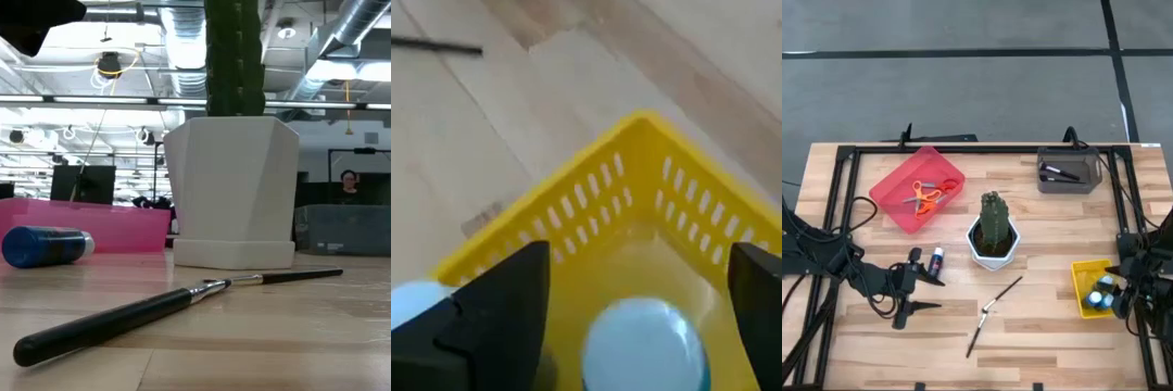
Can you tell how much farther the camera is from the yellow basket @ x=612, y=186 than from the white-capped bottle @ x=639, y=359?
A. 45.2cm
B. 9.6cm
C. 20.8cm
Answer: B
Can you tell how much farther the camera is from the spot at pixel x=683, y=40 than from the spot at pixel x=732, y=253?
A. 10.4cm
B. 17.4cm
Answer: B
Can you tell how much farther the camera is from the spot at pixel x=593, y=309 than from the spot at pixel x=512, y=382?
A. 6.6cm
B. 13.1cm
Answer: B
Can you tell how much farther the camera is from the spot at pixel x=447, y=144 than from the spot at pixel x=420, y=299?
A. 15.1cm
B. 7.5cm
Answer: A
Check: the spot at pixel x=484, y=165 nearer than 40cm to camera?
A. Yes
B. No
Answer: A
